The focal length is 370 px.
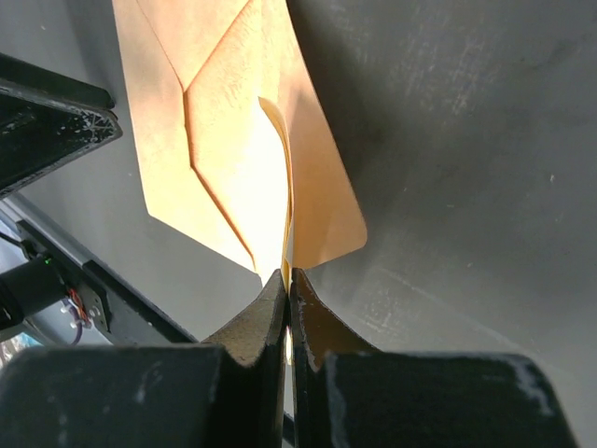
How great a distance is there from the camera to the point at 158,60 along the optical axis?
0.205 metres

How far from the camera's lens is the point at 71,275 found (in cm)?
44.1

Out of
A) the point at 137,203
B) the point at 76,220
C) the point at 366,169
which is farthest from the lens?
the point at 76,220

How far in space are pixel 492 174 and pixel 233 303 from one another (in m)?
0.198

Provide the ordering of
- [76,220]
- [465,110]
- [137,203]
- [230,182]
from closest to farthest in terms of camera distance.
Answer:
[465,110], [230,182], [137,203], [76,220]

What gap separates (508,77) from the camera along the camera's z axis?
0.378 ft

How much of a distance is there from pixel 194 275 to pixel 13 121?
0.524ft

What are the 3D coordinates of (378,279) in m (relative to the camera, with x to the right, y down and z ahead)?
(0.039, 0.026, 0.181)

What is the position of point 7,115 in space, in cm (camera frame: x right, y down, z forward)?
(-12.6, -4.9, 15.7)

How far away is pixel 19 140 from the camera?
162 millimetres

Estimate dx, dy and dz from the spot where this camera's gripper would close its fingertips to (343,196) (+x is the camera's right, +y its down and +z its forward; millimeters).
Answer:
(24, -34, 16)

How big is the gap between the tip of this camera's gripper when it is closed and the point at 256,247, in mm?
81

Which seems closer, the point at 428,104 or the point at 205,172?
the point at 428,104

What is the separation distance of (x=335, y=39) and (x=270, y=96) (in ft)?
0.136

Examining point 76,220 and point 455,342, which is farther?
point 76,220

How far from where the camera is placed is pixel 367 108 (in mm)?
147

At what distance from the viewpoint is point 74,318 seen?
524mm

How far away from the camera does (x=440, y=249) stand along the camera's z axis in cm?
15.4

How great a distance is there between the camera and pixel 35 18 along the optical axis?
261mm

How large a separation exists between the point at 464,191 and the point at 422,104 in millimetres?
37

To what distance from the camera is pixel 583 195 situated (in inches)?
4.60

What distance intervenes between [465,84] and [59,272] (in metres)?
0.498

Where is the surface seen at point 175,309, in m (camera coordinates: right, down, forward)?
(-0.112, 0.075, 0.334)

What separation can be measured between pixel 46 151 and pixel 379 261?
0.541 ft

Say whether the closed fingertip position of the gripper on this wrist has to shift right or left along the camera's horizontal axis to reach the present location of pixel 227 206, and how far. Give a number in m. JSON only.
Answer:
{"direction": "left", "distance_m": 0.040}

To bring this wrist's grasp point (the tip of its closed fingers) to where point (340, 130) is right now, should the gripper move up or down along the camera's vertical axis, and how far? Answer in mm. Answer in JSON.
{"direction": "up", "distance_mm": 62}
